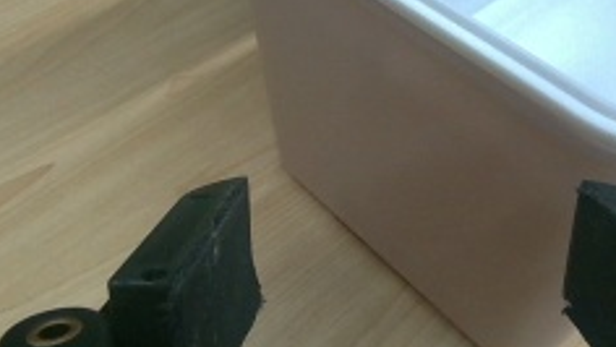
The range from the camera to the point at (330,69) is 0.182 meters.
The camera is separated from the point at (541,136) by 0.110 meters.
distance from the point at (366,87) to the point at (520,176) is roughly 0.059 meters
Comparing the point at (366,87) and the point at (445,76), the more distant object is the point at (366,87).
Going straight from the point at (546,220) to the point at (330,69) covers 0.083 meters.
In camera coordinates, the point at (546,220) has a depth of 0.132 meters.
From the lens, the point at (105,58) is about 0.316 meters away.
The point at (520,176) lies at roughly 0.129 meters from the camera.
